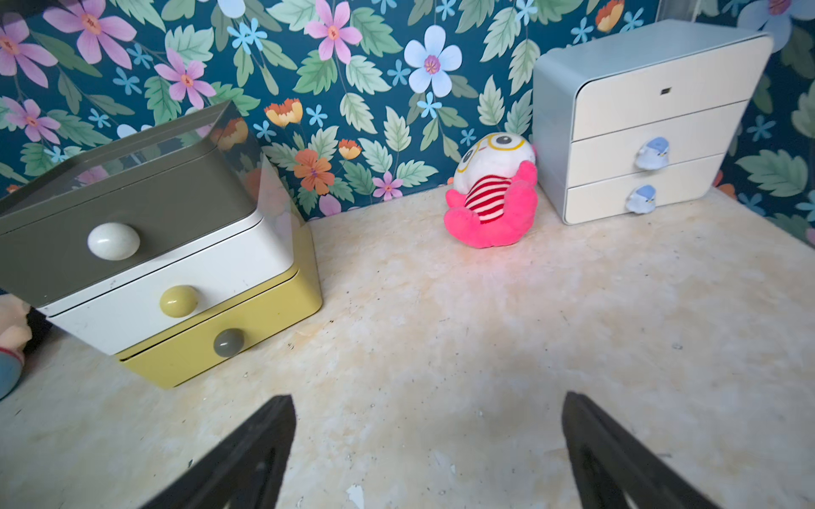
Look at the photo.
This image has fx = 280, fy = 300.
**Forward gap along the approach axis between gripper tips and the yellow bottom drawer at (270,310)? A rough figure will do.**
20 cm

**The round grey-olive knob at (227,345): how far in front of the fingers, along the direction the hand points? A rough figure will do.**
17 cm

**Left or right of the claw is the yellow bottom drawer at (270,310)?**
left

**Which way is the round grey-olive knob at (227,345) from the gripper, left or right?**
left

